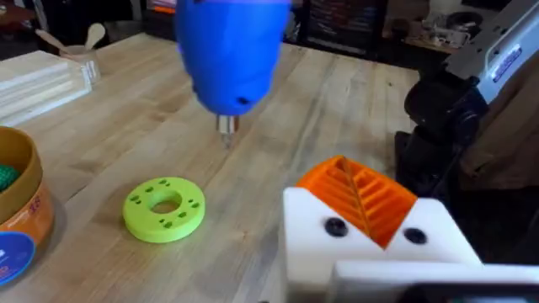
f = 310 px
Side to side, the width of the lime-green disc at column 156, row 227 is about 8.6 cm.
From the screw at column 335, row 225 to the lime-green disc at column 156, row 227 it is 25.2 cm.
